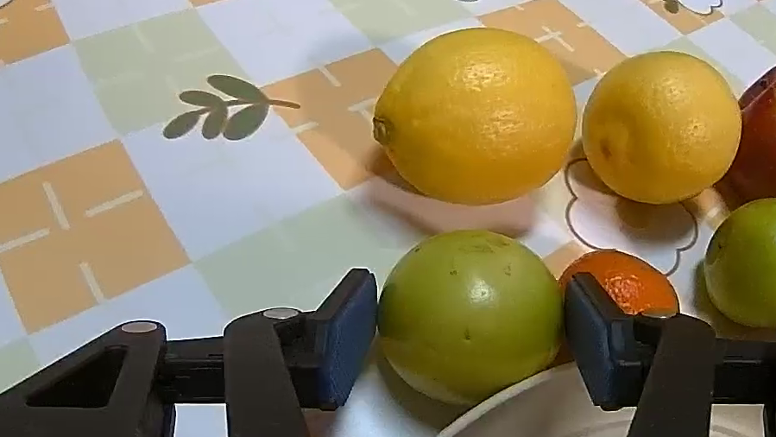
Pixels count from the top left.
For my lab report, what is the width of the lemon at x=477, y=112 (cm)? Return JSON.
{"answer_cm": 6.1}

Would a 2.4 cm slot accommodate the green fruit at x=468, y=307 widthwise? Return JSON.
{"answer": false}

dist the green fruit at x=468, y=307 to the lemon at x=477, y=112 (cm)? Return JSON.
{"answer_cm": 6.4}

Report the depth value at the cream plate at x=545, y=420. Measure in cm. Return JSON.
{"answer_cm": 14.7}

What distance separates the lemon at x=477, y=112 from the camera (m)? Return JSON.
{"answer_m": 0.185}

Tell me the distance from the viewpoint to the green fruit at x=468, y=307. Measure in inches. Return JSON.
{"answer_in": 5.5}

